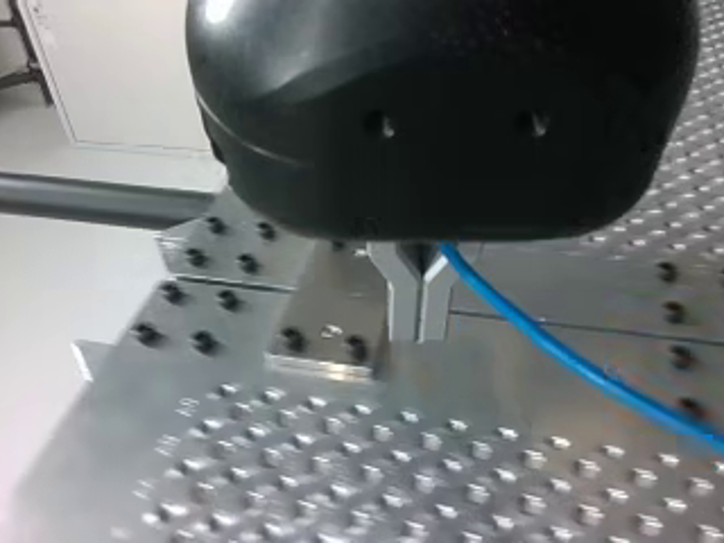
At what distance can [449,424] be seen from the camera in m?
0.279

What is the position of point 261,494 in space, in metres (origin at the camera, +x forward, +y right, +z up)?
(0.258, -0.038, -0.084)

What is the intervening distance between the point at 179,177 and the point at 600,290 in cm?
149.9

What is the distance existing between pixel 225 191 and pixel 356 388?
0.182 meters

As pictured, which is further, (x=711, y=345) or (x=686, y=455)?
(x=711, y=345)

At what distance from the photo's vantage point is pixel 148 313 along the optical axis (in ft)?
1.117

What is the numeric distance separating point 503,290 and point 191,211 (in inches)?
8.99

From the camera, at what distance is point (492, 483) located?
0.257 m

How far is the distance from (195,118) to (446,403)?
1550 mm

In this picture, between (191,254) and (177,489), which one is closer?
(177,489)

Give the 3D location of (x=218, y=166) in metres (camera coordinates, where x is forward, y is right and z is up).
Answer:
(1.739, -0.361, 0.264)

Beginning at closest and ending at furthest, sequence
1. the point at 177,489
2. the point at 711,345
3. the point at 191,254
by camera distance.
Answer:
the point at 177,489
the point at 711,345
the point at 191,254

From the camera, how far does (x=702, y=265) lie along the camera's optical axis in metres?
0.349

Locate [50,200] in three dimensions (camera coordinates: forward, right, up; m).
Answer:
(0.490, -0.219, 0.050)

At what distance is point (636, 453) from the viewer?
26.4 cm

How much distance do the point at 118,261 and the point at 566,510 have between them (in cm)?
137.1

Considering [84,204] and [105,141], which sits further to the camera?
[105,141]

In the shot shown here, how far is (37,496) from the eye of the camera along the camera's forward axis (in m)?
0.263

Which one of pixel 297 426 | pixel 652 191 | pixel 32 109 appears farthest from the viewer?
pixel 32 109

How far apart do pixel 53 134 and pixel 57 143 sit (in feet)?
0.190

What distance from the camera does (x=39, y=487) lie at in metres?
0.266

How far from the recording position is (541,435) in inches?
10.72

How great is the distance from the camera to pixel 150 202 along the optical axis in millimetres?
474
